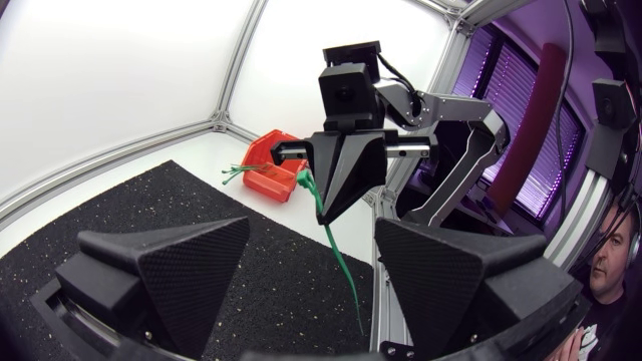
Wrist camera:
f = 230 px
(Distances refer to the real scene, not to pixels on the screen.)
How far are the spot at (132,148) and the spot at (165,39) from each other?
30.3 cm

Give me the direct distance from the spot at (264,61) to the spot at (491,63).
249.7 cm

Need the closer of the spot at (491,63) and the spot at (132,148) to the camera.
The spot at (132,148)

Would you say the spot at (165,39) or the spot at (489,71) is farther from the camera?
The spot at (489,71)

